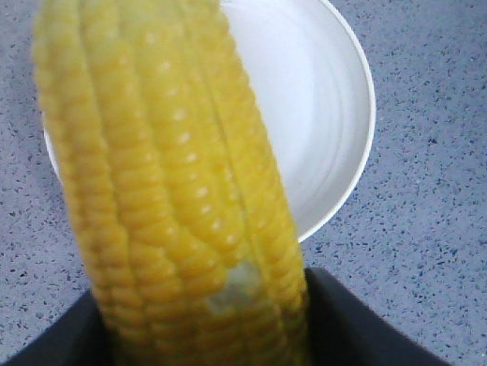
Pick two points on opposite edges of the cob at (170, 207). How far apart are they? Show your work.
Actual size: about 4.3 cm
Endpoints: (76, 236), (278, 175)
Apparent size = sqrt((278 - 76)^2 + (236 - 175)^2) = 211 px
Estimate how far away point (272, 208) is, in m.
0.093
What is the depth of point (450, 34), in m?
0.307
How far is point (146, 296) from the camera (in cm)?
8.6
